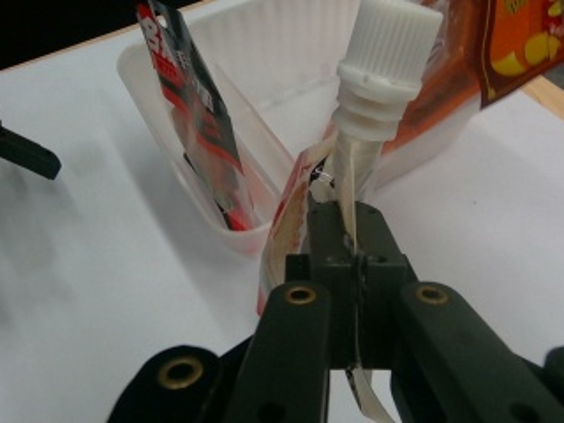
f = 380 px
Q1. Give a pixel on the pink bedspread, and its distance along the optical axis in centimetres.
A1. pink bedspread not visible

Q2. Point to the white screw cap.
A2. (385,44)

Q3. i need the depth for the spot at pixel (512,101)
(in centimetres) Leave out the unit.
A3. 33.9

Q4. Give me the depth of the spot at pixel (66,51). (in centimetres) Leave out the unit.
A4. 39.9

